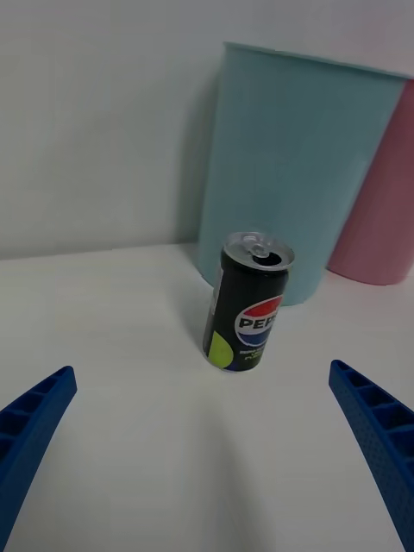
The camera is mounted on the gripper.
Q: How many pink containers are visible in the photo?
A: One pink container.
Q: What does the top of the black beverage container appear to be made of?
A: Silver-coloured metal.
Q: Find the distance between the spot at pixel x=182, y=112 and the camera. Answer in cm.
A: 35.4 cm.
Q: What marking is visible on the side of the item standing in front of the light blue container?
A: It bears a round red, white and blue Pepsi logo, with a lime-green shape below it.
